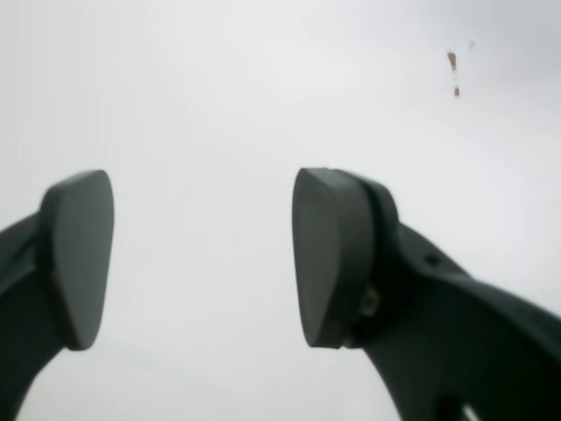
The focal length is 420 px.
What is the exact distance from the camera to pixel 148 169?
0.769ft

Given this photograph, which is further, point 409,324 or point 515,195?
point 515,195

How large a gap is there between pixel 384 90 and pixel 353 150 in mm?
34

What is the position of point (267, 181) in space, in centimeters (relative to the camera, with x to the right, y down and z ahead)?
(-0.8, -1.6, 23.4)

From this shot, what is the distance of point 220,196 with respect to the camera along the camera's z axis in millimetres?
235

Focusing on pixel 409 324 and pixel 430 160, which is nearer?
pixel 409 324

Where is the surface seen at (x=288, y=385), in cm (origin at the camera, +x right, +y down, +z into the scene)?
(0.4, 10.0, 24.1)

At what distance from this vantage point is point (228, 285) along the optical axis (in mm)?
237

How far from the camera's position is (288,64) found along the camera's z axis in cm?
23.1

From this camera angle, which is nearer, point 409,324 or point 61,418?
point 409,324

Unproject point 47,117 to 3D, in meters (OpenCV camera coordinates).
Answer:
(-0.139, -0.056, 0.233)

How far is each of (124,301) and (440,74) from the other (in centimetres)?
21.4

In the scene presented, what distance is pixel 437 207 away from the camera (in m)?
0.235

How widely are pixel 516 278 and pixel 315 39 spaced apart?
0.163 metres

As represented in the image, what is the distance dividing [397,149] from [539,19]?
91mm

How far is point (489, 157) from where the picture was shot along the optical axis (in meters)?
0.232

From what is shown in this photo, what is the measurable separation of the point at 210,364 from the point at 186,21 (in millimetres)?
197

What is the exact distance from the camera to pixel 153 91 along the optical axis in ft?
0.760

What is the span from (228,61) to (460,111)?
124 mm

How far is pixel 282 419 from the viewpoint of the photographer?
9.47 inches

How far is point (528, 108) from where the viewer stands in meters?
0.231
